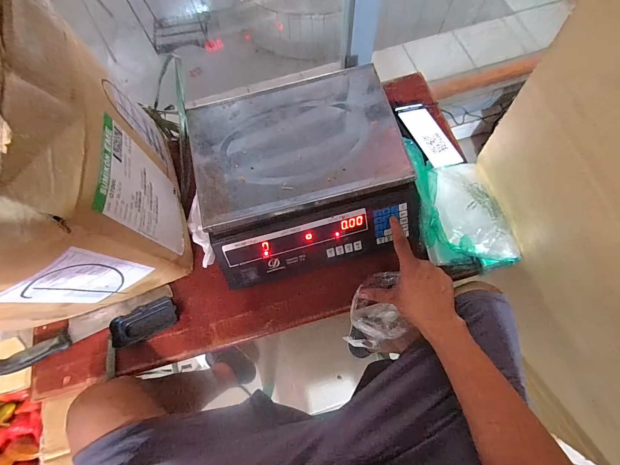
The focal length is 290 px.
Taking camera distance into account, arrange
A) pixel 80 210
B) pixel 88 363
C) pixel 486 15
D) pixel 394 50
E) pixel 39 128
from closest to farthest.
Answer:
pixel 39 128 → pixel 80 210 → pixel 88 363 → pixel 394 50 → pixel 486 15

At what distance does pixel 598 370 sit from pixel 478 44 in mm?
1338

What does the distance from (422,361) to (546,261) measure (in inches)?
9.91

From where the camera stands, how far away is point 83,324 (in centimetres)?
51.9

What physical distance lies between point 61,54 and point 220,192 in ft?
0.762

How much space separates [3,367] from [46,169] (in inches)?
18.13

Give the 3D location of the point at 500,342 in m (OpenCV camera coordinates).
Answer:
(0.262, 0.152, 0.400)

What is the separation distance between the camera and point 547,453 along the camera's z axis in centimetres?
29.3

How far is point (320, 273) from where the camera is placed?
0.510 metres

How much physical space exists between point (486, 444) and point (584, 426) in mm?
325

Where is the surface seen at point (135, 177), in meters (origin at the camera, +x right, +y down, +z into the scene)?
(-0.238, -0.076, 0.400)

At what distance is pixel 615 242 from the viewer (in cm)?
31.6

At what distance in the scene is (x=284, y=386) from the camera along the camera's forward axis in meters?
0.878

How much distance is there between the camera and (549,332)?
1.628 feet

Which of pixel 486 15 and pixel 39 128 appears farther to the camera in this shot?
pixel 486 15

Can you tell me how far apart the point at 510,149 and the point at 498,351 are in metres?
0.296

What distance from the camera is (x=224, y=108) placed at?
50.9 cm

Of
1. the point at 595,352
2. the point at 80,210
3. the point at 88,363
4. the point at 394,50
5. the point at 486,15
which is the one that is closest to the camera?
the point at 80,210

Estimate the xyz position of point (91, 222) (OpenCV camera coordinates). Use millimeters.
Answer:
(-235, -11, 315)

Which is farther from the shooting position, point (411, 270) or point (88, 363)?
point (88, 363)

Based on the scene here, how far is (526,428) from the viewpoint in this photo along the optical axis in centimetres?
31.1

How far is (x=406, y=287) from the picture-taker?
423mm

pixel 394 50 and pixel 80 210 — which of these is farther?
pixel 394 50
